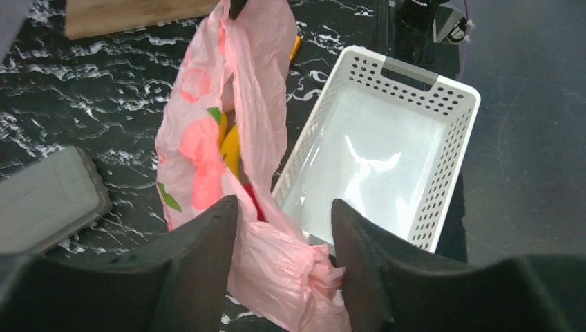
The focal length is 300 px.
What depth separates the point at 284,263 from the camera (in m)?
0.136

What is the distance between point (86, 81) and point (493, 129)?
72.7 cm

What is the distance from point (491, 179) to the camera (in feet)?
1.525

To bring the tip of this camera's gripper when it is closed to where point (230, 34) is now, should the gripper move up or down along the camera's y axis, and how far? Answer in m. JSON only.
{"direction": "up", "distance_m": 0.153}

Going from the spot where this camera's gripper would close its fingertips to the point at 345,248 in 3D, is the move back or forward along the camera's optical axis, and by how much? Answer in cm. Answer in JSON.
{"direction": "back", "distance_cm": 3.3}

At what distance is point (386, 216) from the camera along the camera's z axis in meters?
0.449

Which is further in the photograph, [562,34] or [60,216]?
[562,34]

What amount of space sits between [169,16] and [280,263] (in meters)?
0.607

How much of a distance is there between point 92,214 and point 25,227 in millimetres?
85

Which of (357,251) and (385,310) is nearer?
(385,310)

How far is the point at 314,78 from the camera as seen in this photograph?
0.536m

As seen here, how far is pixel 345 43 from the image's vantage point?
0.560 m

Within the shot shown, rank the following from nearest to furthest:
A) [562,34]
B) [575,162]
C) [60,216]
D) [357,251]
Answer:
[357,251], [60,216], [575,162], [562,34]

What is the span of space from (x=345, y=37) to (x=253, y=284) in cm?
53.6

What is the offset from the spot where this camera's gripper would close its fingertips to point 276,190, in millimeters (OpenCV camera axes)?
(-11, 10, 233)

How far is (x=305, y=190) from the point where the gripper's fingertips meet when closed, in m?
0.316

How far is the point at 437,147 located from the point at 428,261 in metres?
0.460

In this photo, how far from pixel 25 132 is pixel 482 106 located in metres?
0.797

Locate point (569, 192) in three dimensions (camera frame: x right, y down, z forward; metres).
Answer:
(0.434, 0.037, 0.454)

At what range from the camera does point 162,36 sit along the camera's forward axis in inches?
22.77

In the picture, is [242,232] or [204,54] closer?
[242,232]

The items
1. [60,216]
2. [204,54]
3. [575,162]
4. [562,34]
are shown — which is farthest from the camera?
[562,34]

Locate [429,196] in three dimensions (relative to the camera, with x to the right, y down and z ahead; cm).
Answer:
(20.5, 3.9, 43.0)

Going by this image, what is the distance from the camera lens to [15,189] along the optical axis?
1.418 ft

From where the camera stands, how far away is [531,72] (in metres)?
0.526

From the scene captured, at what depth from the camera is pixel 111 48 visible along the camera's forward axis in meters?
0.573

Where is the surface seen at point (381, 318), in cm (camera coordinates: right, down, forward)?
(2.3, 3.7, 7.3)
